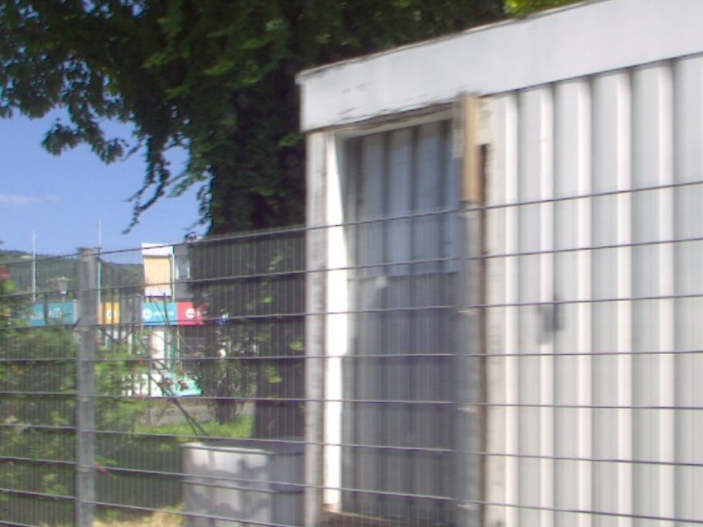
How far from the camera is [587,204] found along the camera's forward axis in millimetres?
3768

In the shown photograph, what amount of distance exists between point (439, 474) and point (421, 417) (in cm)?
30

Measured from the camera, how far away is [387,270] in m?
4.47

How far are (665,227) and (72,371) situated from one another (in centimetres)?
398

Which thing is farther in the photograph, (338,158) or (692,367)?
(338,158)

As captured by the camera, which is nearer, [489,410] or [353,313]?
[489,410]

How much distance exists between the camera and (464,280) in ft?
11.5

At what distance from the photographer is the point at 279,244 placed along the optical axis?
741 centimetres

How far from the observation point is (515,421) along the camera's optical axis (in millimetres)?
3846

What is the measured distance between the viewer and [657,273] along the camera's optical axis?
11.3 feet

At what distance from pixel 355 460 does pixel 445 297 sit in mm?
953

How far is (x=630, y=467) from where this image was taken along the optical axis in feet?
11.3

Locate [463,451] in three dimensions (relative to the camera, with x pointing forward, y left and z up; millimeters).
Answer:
(3798, -537, -862)

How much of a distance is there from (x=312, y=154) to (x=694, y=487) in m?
2.64

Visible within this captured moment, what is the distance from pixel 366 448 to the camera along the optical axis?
12.2ft

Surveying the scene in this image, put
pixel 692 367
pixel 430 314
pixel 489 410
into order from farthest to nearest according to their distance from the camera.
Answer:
pixel 430 314 → pixel 489 410 → pixel 692 367

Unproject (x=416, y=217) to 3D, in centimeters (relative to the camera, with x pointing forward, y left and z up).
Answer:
(448, -36, 24)

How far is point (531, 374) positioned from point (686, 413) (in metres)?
0.72

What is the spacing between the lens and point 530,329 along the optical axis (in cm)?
381

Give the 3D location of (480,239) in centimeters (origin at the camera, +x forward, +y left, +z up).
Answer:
(361, -58, 10)

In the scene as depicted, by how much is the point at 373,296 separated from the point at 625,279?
4.61ft

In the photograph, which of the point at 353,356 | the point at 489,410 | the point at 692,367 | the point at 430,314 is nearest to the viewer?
the point at 692,367

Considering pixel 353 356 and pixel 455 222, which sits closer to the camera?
pixel 455 222
